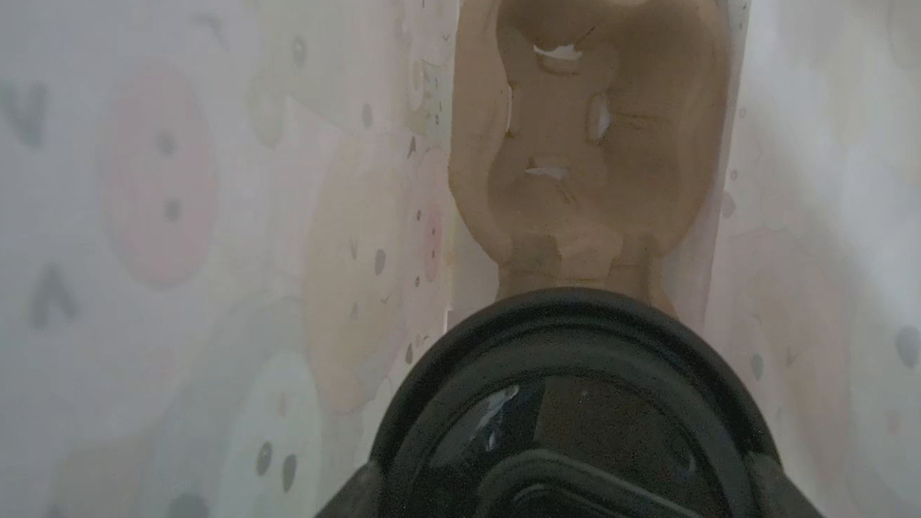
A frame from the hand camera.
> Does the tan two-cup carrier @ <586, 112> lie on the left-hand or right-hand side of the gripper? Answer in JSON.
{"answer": "right"}
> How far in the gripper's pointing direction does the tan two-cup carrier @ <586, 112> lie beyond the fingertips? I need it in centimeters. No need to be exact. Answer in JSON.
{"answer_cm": 16}
